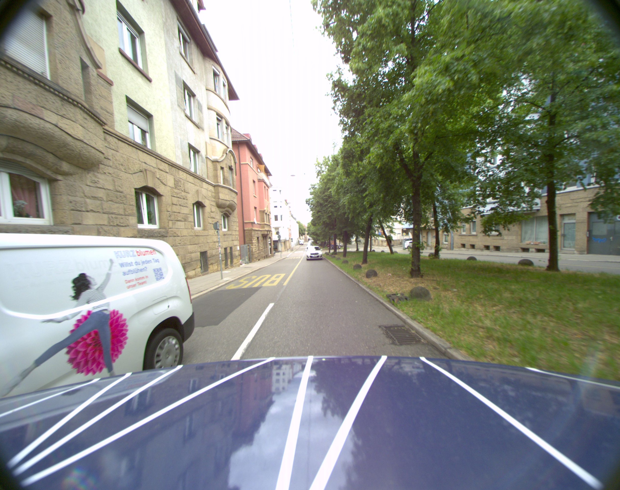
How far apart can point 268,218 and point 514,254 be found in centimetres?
2679

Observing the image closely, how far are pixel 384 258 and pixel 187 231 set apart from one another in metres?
14.1

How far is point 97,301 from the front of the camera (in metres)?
1.99

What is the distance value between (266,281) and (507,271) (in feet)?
33.6

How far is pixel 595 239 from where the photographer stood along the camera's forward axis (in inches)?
559

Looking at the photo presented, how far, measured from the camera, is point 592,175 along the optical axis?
514cm

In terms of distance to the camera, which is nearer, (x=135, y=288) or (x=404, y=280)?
(x=135, y=288)

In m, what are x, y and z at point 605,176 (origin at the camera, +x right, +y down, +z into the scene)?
(7.04, -1.68, 5.21)

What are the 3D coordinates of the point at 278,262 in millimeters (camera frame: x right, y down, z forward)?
(-3712, 1730, 24619)

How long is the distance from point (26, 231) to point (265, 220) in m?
24.3

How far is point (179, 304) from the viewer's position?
3091 millimetres

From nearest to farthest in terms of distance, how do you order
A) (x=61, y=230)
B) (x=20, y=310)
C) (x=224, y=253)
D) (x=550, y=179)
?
(x=20, y=310) < (x=61, y=230) < (x=550, y=179) < (x=224, y=253)

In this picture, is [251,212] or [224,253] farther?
[251,212]

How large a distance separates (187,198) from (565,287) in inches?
589

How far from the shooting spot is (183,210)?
36.7 ft

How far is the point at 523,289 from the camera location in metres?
5.32

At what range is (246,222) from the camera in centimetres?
2450

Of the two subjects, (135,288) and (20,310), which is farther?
(135,288)

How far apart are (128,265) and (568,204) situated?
24352 mm

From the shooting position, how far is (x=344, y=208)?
62.5 ft

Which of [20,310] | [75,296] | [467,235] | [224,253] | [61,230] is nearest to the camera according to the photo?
[20,310]

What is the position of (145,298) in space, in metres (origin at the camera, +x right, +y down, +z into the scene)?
(-1.94, 0.59, 2.54)

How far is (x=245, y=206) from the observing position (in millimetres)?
24449
